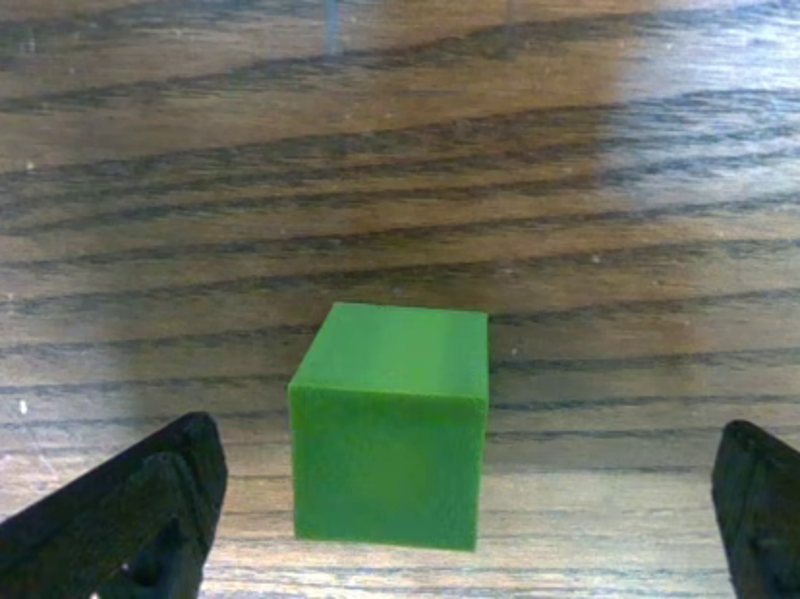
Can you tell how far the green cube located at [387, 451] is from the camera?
8.4 cm.
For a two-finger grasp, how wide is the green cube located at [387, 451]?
2.6 cm.
